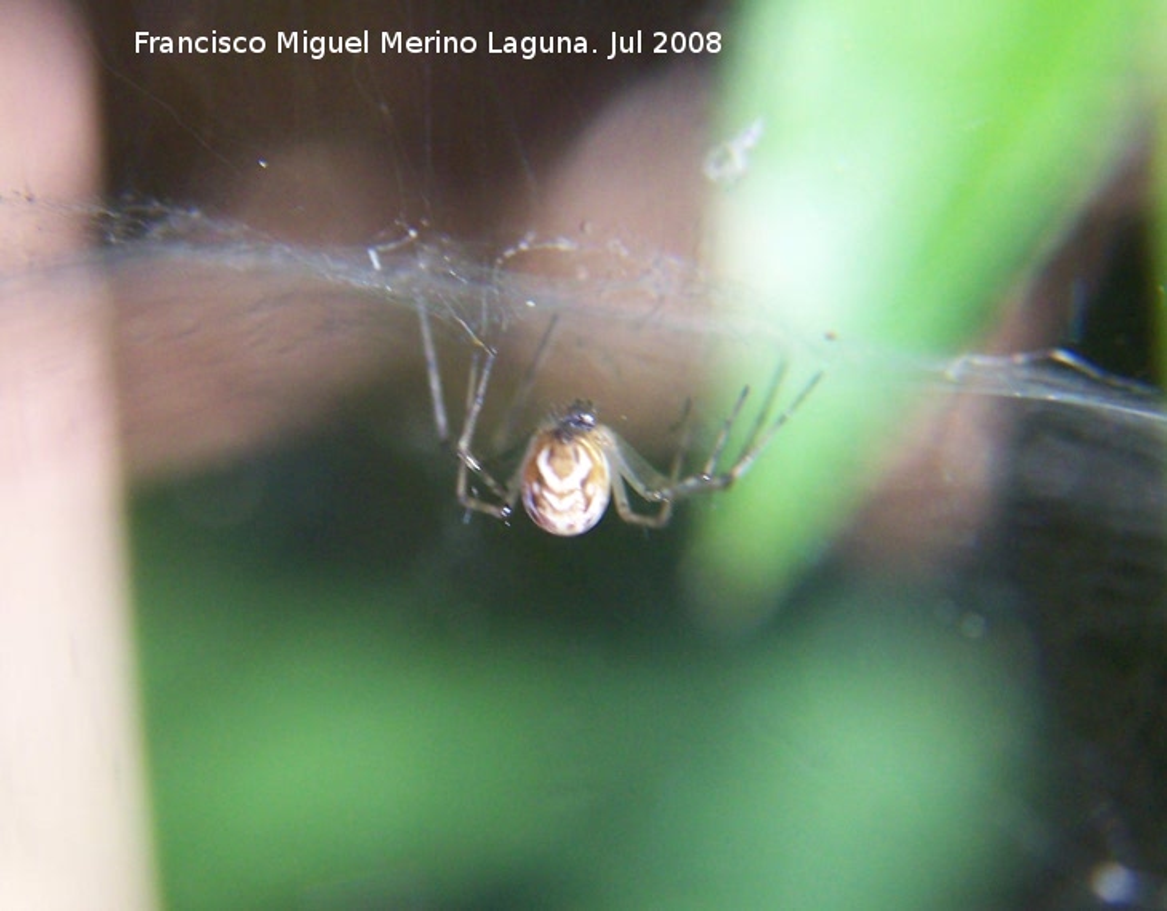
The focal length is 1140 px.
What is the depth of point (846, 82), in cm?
2.8
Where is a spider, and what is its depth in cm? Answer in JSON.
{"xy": [592, 459], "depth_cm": 3.8}
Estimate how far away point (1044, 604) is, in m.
0.043
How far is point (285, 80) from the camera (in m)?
0.029
